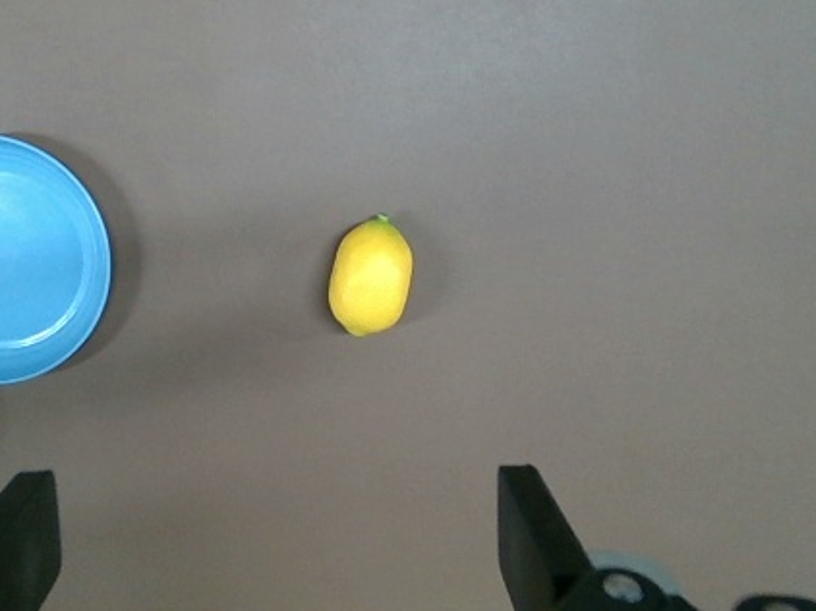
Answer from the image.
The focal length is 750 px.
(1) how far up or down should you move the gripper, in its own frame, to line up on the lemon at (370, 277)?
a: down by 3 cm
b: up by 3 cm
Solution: a
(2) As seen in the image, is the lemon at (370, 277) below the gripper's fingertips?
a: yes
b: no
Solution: b
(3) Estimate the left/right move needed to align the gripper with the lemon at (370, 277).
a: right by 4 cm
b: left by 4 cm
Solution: a
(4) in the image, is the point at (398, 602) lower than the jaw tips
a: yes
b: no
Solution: a
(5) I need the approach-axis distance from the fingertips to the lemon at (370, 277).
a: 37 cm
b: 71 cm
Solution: a
